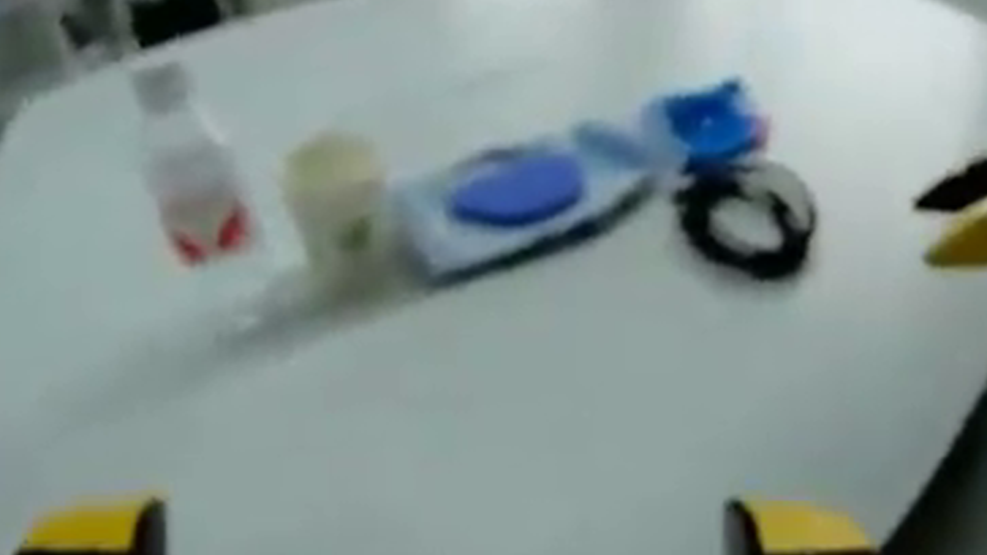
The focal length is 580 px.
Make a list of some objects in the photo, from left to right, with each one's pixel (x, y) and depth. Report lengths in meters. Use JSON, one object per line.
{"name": "clear plastic bottle", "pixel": [191, 172], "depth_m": 0.281}
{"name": "paper cup", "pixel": [335, 183], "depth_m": 0.331}
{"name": "blue plastic object", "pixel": [509, 189], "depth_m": 0.427}
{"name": "blue plastic object", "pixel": [721, 123], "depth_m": 0.478}
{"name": "black cable coil", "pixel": [773, 189], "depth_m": 0.403}

